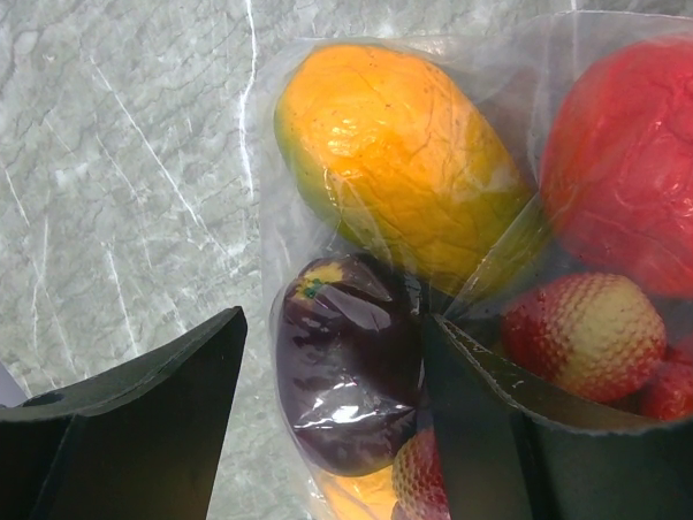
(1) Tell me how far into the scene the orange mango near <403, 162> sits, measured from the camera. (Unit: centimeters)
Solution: Its depth is about 13.0 centimeters.
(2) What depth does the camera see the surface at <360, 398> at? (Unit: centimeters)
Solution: Around 14.1 centimeters.
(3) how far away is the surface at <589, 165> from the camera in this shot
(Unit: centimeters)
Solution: The surface at <589, 165> sits about 12.2 centimeters away.
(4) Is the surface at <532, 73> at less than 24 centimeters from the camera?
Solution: Yes.
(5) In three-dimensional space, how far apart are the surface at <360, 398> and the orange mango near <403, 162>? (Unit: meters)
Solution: I'd say 0.073 meters.
